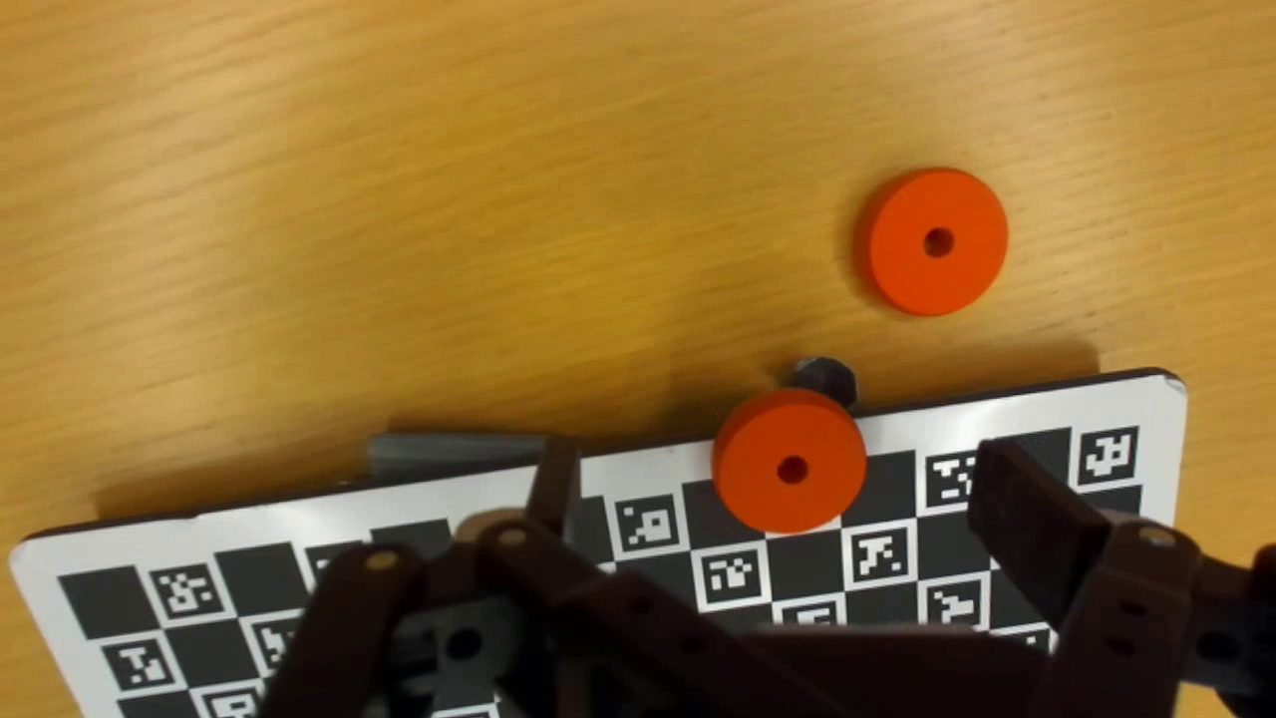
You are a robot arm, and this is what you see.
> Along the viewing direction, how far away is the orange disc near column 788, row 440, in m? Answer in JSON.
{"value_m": 0.172}
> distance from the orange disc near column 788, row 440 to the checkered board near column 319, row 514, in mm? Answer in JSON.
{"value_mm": 117}
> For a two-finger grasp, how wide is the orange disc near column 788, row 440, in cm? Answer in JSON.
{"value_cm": 3.7}
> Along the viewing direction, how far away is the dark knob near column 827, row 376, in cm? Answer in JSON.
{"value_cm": 19.0}
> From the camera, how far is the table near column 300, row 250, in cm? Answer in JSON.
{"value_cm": 18.7}
